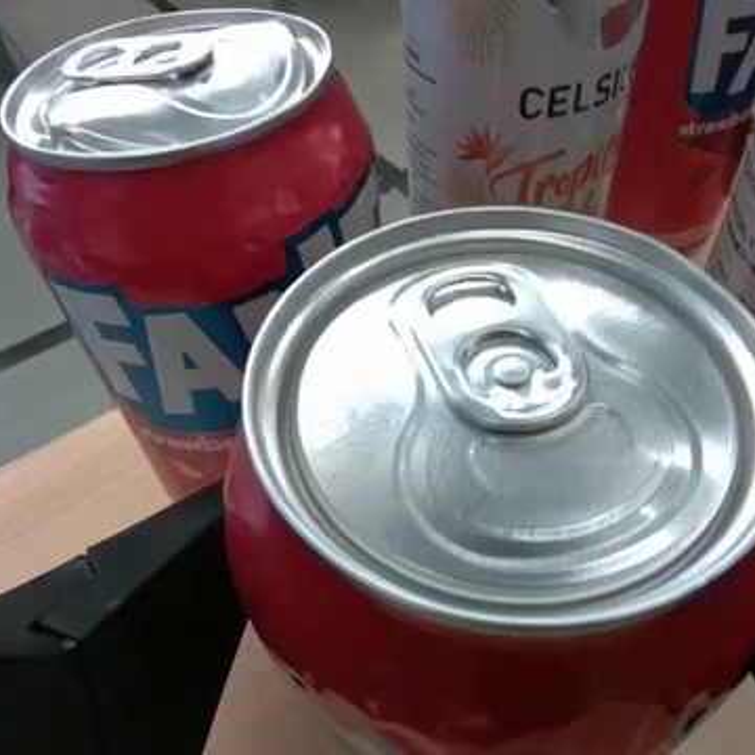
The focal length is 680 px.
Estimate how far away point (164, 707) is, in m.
0.074
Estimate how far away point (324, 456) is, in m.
0.067
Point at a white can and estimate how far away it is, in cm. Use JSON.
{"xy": [523, 105], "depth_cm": 14.9}
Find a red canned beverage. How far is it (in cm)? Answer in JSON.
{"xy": [512, 420], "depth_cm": 6.6}
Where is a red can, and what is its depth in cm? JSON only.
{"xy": [170, 189], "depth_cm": 10.1}
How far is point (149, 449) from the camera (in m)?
0.149
